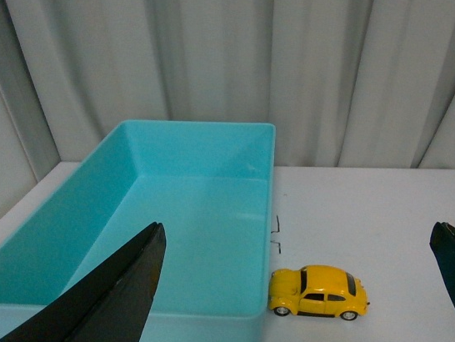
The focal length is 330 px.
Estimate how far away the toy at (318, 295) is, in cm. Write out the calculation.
Real span ≈ 5.2 cm
Edges: (317, 316), (320, 265)
Apparent span = √((320 - 317)² + (316 - 265)²) = 51 px
Depth = focal length · real span / apparent span = 330 · 5.2 / 51 = 33.6 cm
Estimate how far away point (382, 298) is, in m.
0.375
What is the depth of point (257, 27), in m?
0.465
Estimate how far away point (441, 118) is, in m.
0.552
